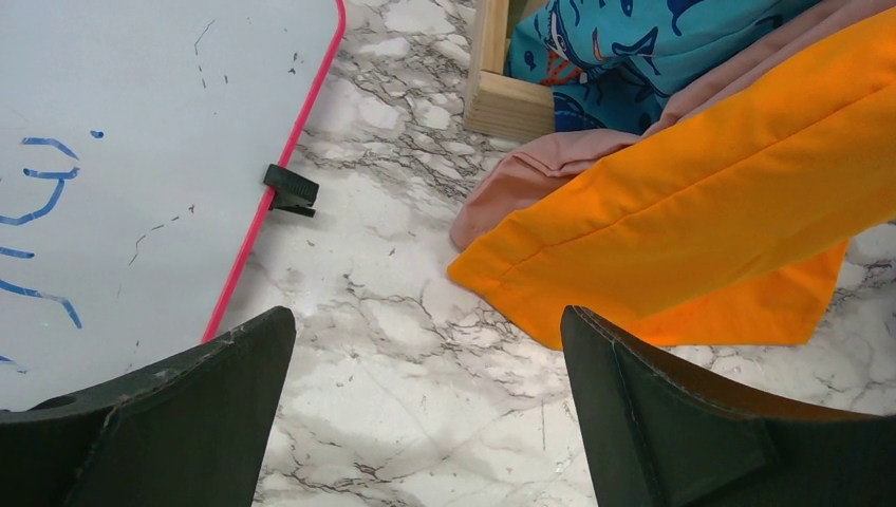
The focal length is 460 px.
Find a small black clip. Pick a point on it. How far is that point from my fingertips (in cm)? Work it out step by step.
Where the fingertips would meet: pixel (429, 316), depth ≈ 14.9 cm
Small black clip: pixel (294, 187), depth ≈ 27.2 cm
Forward = object depth - fingertip depth = 27.2 - 14.9 = 12.3 cm
Right of the fingertips ≈ -8.7 cm
Down from the fingertips ≈ -6.1 cm
Straight-line distance = √(forward² + right² + down²) = √(12.3² + (-8.7)² + (-6.1)²) = 16.3 cm
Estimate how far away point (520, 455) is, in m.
0.30
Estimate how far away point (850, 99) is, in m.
0.13
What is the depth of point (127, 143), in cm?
21.3
